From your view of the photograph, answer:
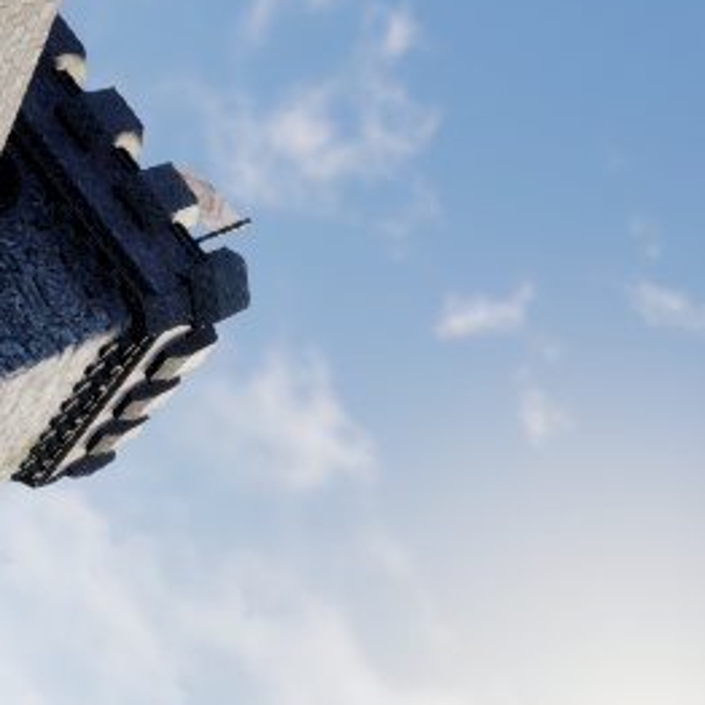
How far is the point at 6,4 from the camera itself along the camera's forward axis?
12375mm

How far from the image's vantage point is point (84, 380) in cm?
2211

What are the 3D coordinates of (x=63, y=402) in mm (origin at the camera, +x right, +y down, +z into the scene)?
(-7887, 1396, 22580)

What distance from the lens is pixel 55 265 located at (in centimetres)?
2002

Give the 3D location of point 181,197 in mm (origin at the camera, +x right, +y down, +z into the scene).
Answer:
(-4551, -3878, 22081)

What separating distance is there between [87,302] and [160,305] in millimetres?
1685

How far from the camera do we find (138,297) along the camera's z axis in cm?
2044

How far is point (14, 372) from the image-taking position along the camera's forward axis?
719 inches

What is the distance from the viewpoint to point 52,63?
22187 mm

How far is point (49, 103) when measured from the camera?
21.8 metres

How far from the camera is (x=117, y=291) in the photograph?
20655mm

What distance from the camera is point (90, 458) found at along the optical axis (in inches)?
1127

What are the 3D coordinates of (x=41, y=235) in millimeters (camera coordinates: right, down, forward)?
(-7507, -2698, 20216)
